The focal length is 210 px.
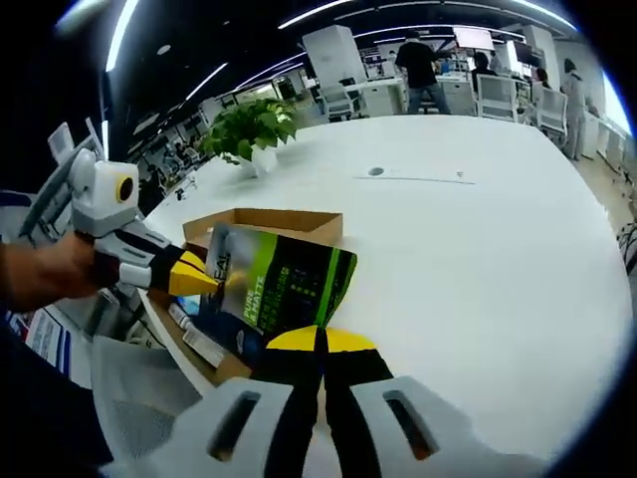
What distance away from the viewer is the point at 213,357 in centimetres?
20.2

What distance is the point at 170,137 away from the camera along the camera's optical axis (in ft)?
16.023

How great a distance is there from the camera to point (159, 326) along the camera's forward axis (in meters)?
0.357

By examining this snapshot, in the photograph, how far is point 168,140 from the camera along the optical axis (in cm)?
488.5

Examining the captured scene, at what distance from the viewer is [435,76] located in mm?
1706

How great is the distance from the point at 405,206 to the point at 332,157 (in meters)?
0.368

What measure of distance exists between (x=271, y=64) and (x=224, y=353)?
6873mm

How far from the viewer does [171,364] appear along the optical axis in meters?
0.285

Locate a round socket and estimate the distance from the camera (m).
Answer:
(375, 172), 0.508 m

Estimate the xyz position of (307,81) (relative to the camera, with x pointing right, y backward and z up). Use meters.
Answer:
(-0.342, -4.714, 4.326)

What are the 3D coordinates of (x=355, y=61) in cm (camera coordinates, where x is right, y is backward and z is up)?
(94.1, -395.9, 449.2)

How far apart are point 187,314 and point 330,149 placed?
26.79 inches

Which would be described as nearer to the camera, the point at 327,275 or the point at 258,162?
the point at 327,275

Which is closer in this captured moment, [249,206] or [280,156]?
[249,206]

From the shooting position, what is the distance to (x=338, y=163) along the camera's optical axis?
2.010ft

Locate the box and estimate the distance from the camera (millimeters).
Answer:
(289, 224), 417 millimeters

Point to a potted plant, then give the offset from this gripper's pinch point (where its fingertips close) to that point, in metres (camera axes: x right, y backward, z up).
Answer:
(250, 129), offset (-0.243, -0.487, 0.411)

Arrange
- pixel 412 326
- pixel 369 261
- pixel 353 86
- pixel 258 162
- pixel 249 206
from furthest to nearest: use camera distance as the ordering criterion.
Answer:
pixel 353 86
pixel 258 162
pixel 249 206
pixel 369 261
pixel 412 326

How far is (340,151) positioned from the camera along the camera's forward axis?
26.86 inches

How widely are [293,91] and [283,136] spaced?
586.1 centimetres
